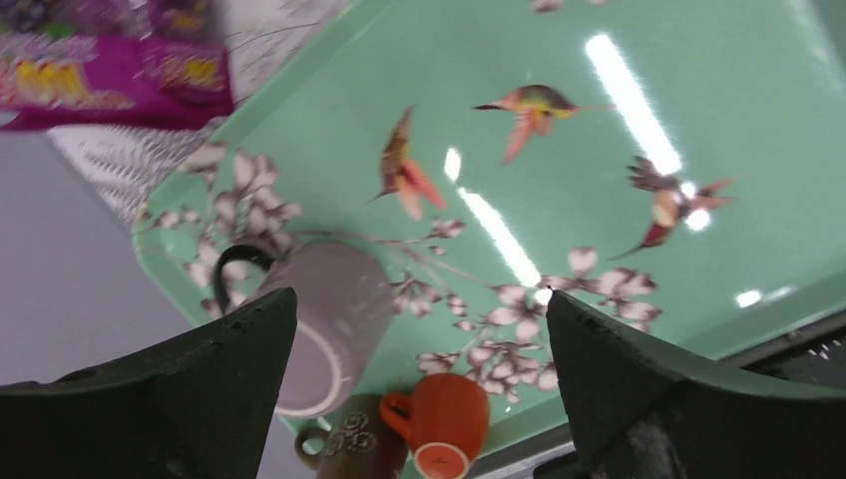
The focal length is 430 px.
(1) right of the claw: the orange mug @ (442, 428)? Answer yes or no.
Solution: Yes
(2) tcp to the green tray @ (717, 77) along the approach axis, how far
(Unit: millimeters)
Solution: About 138 millimeters
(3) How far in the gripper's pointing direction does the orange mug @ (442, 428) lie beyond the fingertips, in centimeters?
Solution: About 1 centimeter
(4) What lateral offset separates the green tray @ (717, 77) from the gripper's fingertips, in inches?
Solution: Right 6 inches
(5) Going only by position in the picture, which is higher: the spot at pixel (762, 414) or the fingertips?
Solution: The fingertips
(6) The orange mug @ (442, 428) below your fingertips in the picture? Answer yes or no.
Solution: Yes
